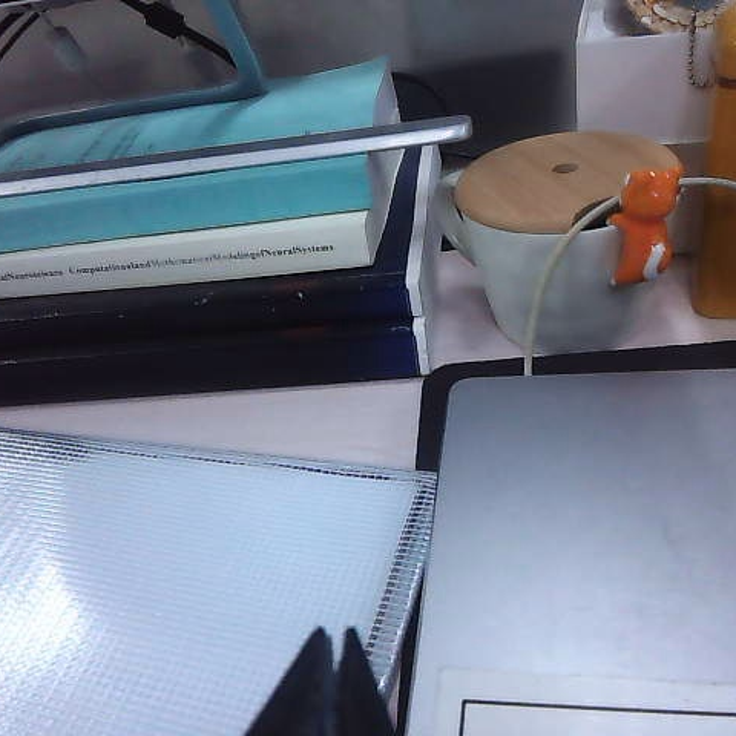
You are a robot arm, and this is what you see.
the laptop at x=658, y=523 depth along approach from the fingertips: 10.9 centimetres
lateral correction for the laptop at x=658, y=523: right
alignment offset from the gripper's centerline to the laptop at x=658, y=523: 9.0 centimetres to the right and 8.3 centimetres down
